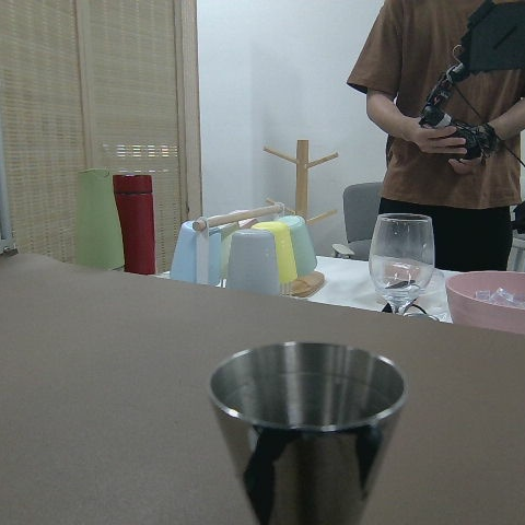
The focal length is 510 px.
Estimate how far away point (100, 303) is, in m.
0.552
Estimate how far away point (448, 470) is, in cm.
27.5
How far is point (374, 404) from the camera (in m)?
0.133
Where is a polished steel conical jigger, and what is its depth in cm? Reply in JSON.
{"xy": [307, 410], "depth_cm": 14.3}
